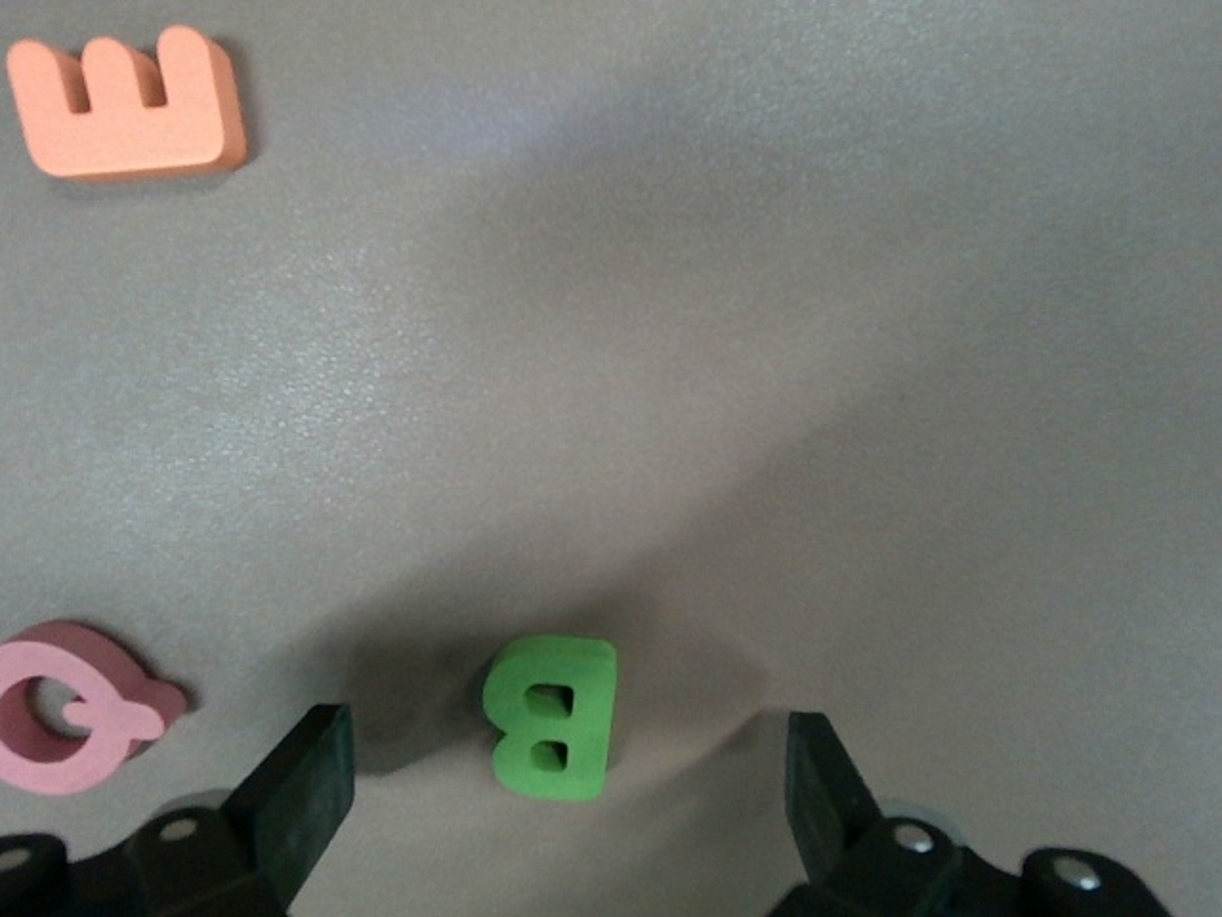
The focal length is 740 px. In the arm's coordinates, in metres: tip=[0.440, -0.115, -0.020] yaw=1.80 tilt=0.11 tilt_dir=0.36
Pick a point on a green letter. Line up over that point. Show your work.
Green letter: at (548, 688)
Going straight down, the gripper lands at: (570, 746)
Offset right in the picture ≈ -0.003 m
Offset up in the picture ≈ 0.021 m
Picture right, in the arm's axes = (cos(yaw), sin(yaw)) = (cos(1.80), sin(1.80)) = (-0.227, 0.974)
Picture up, in the arm's axes = (-sin(yaw), cos(yaw)) = (-0.974, -0.227)
Move = offset right × picture right + offset up × picture up = -0.003 × (-0.227, 0.974) + 0.021 × (-0.974, -0.227) = (-0.020, -0.008) m
Target = tip + move = (0.440, -0.115) + (-0.020, -0.008) = (0.420, -0.123) m
Distance to move = √((-0.020)² + (-0.008)²) = 0.022 m
Lined up to begin with (within 0.02 m)? 0.022 ≥ 0.02, so no
